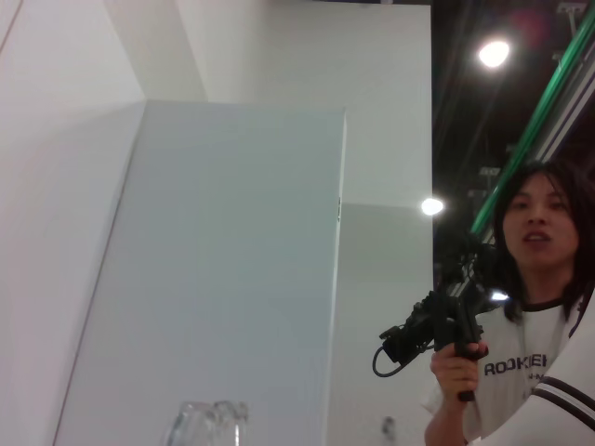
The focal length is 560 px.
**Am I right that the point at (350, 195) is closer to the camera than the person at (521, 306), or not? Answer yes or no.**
no

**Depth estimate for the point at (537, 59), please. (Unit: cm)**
353.2 cm

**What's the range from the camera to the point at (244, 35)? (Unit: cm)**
211.4 cm

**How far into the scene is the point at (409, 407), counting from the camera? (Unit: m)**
1.762 m

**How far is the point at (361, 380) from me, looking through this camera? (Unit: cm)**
180.2 cm

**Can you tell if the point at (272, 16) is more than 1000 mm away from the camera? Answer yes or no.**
yes

